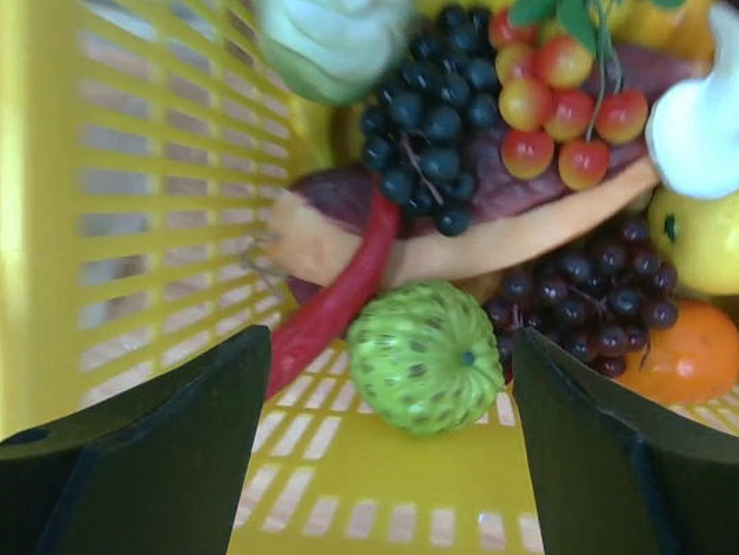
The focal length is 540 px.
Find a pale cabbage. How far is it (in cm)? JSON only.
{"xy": [341, 13], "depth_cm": 24.2}
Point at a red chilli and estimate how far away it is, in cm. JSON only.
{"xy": [337, 295], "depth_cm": 25.6}
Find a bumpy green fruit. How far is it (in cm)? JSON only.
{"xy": [424, 357], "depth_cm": 23.5}
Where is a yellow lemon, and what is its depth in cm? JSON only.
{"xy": [727, 233], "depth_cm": 27.2}
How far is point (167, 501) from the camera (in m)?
0.088
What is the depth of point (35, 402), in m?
0.171
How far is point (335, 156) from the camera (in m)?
0.354
